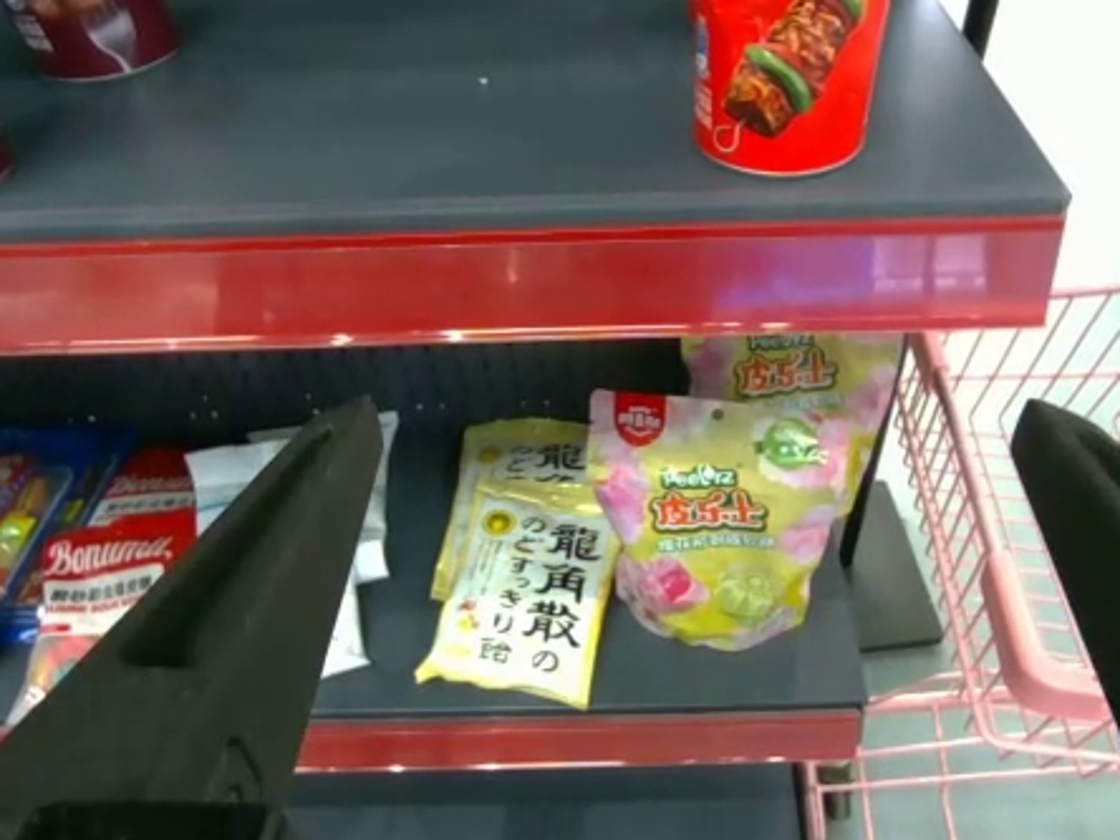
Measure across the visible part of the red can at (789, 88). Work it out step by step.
Real size ≈ 6.1 cm
Edges: (697, 88), (871, 88)
Apparent size = 871 - 697 = 174 px
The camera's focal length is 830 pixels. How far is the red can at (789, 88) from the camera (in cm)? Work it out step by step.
Distance from the camera = focal length * real size / apparent size = 830 * 6.1 / 174 = 29.1 cm
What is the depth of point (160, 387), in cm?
75.4
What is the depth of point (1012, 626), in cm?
40.5
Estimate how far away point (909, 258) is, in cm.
29.8
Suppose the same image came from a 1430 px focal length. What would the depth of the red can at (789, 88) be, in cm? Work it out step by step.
Distance from the camera = focal length * real size / apparent size = 1430 * 6.1 / 174 = 50.1 cm
